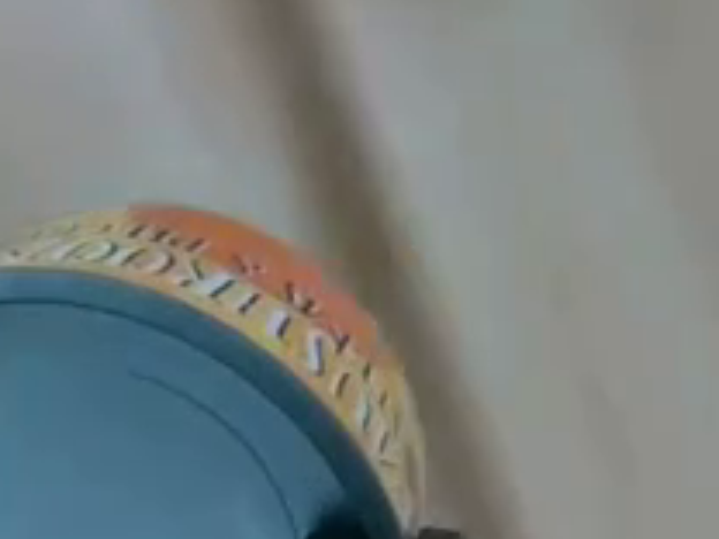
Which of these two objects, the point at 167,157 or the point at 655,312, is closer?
the point at 655,312

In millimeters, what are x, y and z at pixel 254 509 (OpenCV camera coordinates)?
(-10, 23, 107)

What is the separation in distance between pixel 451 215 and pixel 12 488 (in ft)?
0.445

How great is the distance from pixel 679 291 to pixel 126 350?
0.155m

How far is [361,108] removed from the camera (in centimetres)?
23.1

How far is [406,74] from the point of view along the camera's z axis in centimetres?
23.1

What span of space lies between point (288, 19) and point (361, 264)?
0.061m

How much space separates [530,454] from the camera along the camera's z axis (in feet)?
0.742

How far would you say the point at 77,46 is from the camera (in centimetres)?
26.6

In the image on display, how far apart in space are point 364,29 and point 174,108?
0.058 m

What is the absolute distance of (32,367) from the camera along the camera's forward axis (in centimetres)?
10.5

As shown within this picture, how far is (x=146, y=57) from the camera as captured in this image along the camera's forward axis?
0.881ft

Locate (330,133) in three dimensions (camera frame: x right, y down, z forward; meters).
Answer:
(-0.008, -0.032, 0.274)

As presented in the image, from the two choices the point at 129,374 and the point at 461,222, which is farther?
the point at 461,222

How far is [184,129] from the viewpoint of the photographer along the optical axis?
268 mm

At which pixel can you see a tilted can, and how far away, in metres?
[84, 516], 0.108 metres

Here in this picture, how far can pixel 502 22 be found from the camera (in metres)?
0.236

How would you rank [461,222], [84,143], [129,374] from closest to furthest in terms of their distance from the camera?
1. [129,374]
2. [461,222]
3. [84,143]
